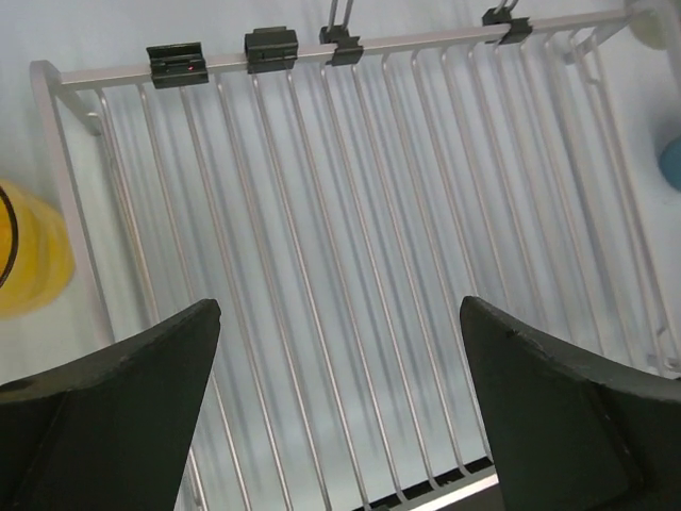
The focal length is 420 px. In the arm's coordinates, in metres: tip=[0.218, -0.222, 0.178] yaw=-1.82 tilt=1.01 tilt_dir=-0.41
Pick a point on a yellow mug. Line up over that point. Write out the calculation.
Yellow mug: pixel (36, 258)
Where the gripper would land: (288, 307)
Error right in the picture ≈ -0.139 m
Error up in the picture ≈ 0.027 m
Picture right, in the arm's axes = (cos(yaw), sin(yaw)) = (cos(-1.82), sin(-1.82)) = (-0.247, -0.969)
Picture up, in the arm's axes = (-sin(yaw), cos(yaw)) = (0.969, -0.247)
Move = error right · picture right + error up · picture up = -0.139 · (-0.247, -0.969) + 0.027 · (0.969, -0.247) = (0.060, 0.128) m
Goal = tip + move = (0.218, -0.222) + (0.060, 0.128) = (0.278, -0.094) m
Distance to move = √(0.060² + 0.128²) = 0.141 m
Lined up to begin with (within 0.02 m)? 0.141 ≥ 0.02, so no
